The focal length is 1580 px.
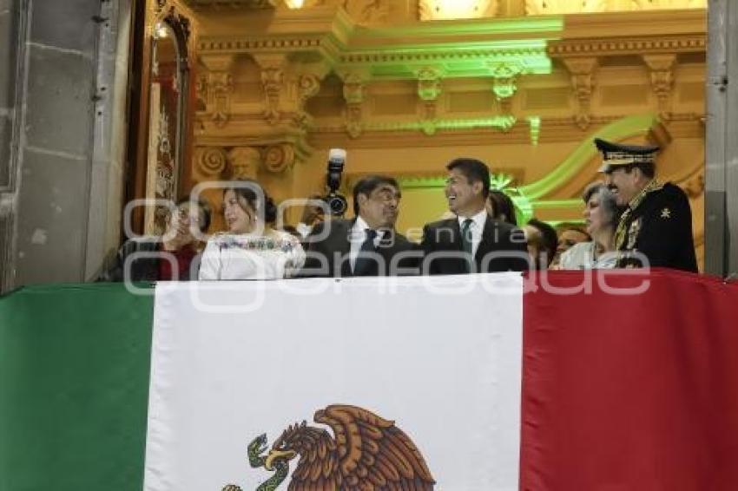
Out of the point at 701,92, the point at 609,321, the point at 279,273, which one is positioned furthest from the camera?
the point at 701,92

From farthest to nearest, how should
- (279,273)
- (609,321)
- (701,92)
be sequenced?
(701,92) → (279,273) → (609,321)

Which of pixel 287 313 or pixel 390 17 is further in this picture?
pixel 390 17

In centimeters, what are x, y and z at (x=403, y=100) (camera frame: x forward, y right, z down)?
(1497, 32, -137)

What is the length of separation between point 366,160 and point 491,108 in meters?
1.26

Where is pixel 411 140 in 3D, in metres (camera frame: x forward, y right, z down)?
(14.78, 0.39, -0.98)

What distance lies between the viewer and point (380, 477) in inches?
320

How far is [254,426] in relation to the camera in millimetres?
8336

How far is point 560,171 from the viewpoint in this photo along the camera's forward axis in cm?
1402

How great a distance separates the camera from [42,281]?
32.9 feet

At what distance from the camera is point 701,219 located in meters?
13.2

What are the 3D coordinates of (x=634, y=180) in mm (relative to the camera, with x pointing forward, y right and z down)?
(8953, 1499, -371)

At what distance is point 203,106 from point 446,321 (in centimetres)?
709

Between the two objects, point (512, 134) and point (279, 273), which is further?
point (512, 134)

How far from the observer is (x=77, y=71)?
10.3 meters

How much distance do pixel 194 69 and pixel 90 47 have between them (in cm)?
168

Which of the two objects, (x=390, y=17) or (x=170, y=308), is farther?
(x=390, y=17)

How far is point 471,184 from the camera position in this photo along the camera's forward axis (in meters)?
9.07

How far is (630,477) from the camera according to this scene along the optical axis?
7652 millimetres

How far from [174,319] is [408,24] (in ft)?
21.9

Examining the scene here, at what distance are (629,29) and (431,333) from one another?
264 inches

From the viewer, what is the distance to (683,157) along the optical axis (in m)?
14.0

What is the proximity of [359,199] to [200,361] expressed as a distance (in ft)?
4.82
